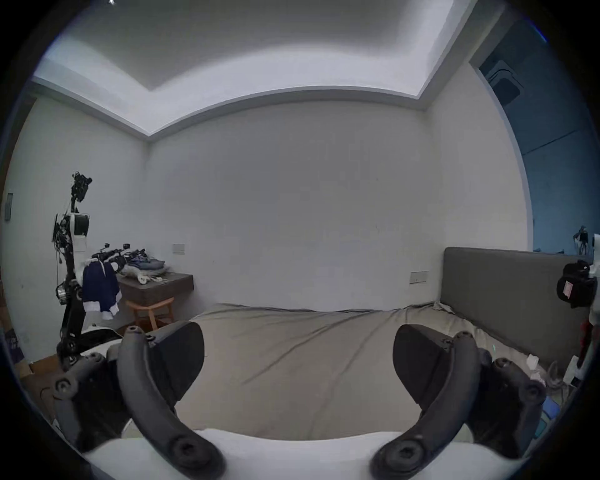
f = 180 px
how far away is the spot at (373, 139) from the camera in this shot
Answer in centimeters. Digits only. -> 128.6
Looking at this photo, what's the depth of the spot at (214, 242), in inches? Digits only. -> 57.6
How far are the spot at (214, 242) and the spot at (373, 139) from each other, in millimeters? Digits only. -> 1664
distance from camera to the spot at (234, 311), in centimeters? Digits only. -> 128.5
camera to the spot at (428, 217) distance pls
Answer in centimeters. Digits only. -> 124.3
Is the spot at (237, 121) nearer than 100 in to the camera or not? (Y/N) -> Y
